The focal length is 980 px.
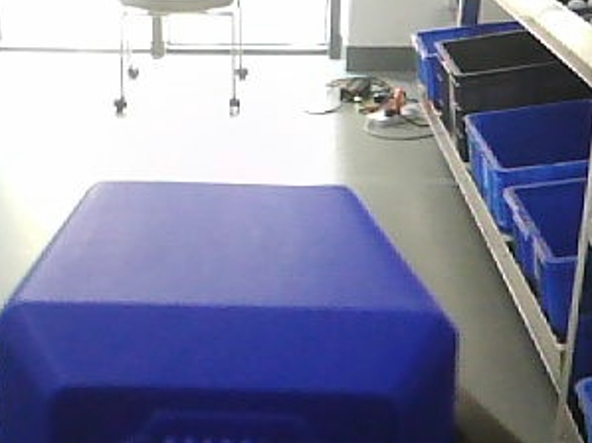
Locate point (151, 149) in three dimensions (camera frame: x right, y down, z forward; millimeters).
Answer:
(-504, -252, 3370)

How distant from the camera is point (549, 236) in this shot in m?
1.989

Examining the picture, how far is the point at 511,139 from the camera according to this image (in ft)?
8.158

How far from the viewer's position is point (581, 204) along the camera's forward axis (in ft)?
6.511

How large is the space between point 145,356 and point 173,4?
3.837 meters

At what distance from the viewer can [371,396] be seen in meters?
0.087

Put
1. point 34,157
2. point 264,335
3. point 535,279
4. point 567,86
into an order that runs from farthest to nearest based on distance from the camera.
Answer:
point 34,157, point 567,86, point 535,279, point 264,335

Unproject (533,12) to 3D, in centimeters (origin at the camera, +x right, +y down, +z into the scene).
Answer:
(45.6, -40.5, 194.1)

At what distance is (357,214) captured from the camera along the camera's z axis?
0.411 feet

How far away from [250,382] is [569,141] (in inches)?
98.38

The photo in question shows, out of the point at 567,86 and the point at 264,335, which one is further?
the point at 567,86

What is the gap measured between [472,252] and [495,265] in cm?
10.2

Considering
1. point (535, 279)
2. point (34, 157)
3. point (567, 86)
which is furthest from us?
point (34, 157)

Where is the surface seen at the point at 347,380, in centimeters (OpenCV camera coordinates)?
(0.4, 1.4, 8.8)

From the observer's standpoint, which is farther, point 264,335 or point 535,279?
point 535,279

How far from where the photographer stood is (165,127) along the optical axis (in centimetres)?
357.8

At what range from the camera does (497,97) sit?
2.566m

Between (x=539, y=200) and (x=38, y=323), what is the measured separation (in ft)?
6.471

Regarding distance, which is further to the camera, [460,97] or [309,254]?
[460,97]

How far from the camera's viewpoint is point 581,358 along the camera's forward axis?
63.29 inches

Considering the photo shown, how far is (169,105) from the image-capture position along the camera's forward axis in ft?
12.582

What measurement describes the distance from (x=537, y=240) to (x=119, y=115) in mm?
2271

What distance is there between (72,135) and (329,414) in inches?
138.38
